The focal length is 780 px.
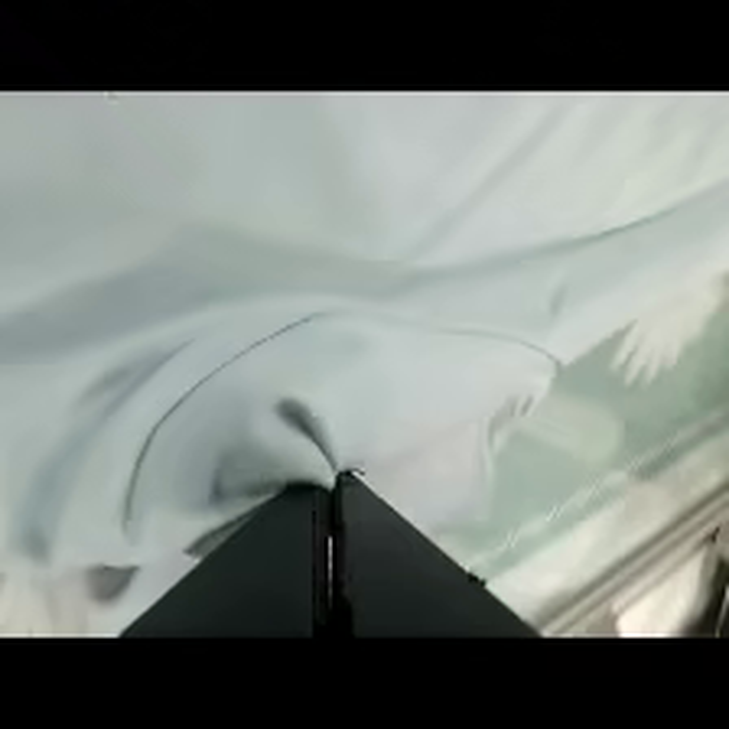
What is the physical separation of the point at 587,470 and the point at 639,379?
5.2 cm

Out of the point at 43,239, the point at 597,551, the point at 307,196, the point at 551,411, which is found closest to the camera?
the point at 43,239

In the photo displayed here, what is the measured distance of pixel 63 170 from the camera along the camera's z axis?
0.567 feet

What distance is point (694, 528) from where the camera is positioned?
507mm

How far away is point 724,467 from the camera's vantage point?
51.0 cm

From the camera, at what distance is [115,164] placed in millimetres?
179

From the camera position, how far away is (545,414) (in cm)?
34.5

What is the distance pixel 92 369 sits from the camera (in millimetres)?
196

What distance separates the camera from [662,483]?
1.507 feet

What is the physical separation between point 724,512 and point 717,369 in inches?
5.04

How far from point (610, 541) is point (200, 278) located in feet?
1.075

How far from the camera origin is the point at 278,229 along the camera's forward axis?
0.216 metres

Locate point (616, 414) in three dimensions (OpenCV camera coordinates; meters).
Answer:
(0.138, 0.019, 0.389)

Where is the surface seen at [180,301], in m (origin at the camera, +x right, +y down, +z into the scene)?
(-0.042, -0.020, 0.205)

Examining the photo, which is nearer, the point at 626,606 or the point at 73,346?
the point at 73,346

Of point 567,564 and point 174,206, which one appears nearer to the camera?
point 174,206

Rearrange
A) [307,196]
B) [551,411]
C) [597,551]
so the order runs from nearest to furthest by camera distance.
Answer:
[307,196] < [551,411] < [597,551]

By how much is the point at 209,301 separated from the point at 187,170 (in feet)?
0.118

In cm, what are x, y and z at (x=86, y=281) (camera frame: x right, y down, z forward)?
(-6.1, -2.3, 18.7)

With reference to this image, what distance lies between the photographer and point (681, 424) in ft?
1.457

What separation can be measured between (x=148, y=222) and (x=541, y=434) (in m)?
0.220

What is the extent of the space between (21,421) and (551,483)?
261 mm

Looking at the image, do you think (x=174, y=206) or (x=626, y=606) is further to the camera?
(x=626, y=606)
